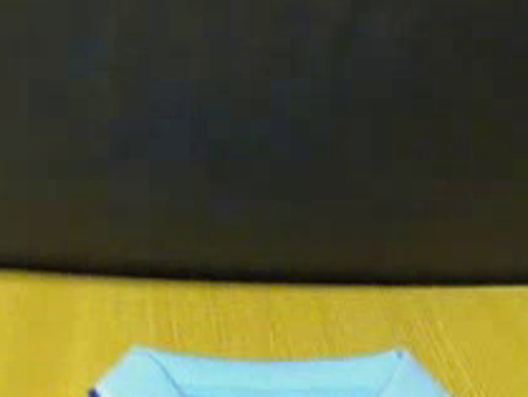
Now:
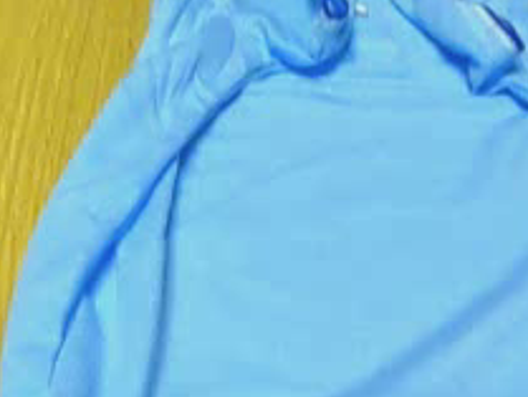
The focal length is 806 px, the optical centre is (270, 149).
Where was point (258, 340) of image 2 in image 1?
out of view
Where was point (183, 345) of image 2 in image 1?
out of view
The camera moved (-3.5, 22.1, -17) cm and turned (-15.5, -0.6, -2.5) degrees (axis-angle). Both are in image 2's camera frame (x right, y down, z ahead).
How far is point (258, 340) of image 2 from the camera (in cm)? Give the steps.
In image 1: out of view, so can't triangulate
Depth by eye: about 25.2 cm
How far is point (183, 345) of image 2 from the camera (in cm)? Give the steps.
In image 1: out of view, so can't triangulate
Depth by eye: about 24.7 cm
